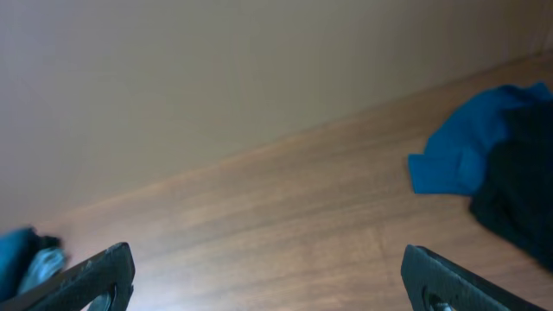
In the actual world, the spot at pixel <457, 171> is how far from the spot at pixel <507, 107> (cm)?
14.4 centimeters
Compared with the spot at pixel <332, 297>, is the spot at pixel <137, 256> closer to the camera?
no
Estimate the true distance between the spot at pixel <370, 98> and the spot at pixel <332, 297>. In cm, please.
41.4 centimeters
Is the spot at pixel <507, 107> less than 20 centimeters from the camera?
no
